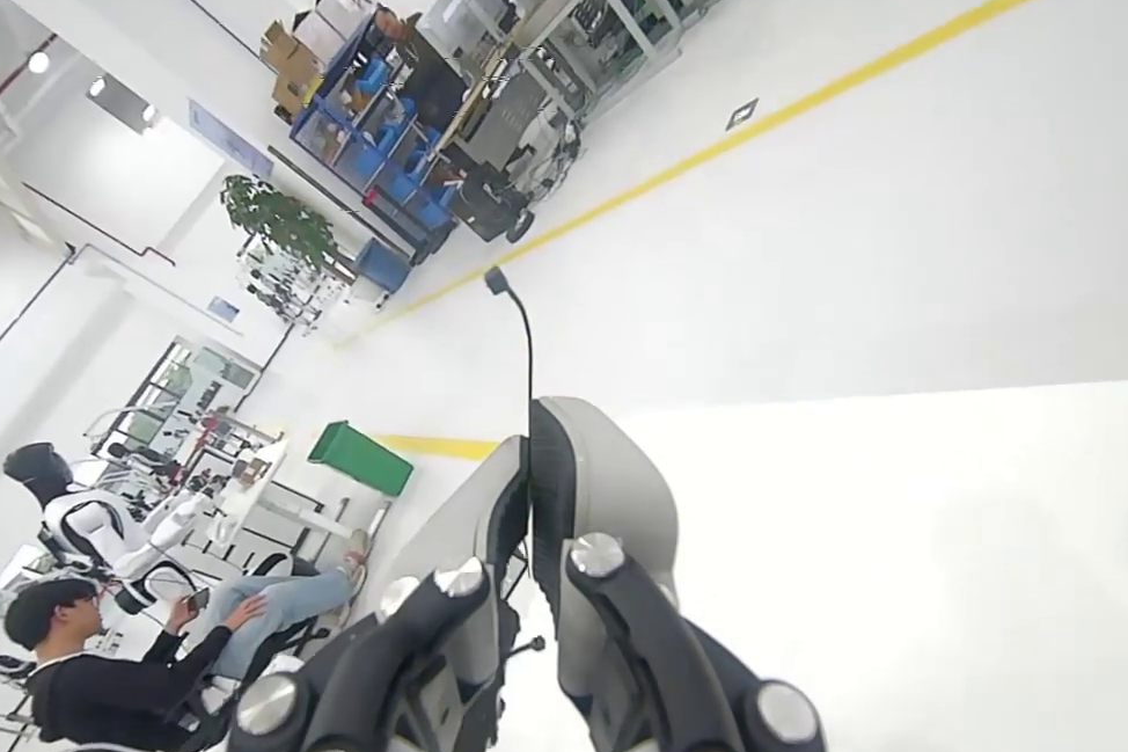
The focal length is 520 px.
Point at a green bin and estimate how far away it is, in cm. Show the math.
Location: (339, 446)
Edge pixels: (318, 437), (408, 477)
Apparent size = √((408 - 318)² + (477 - 437)²) = 98 px
Physical size ≈ 49.3 cm
Distance = focal length × physical size / apparent size = 520 × 49.3 / 98 = 261.6 cm
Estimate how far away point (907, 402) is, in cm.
39.8
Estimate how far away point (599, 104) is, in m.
3.610
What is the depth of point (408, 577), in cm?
8.5
